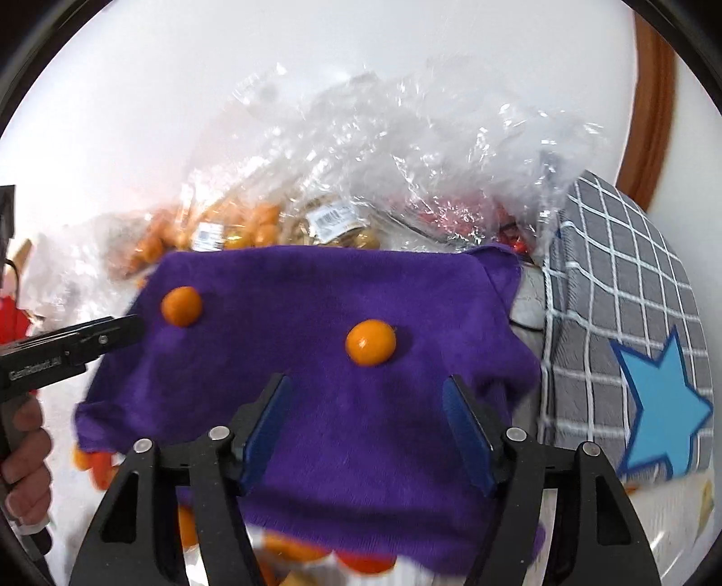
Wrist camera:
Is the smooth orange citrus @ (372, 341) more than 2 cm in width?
Yep.
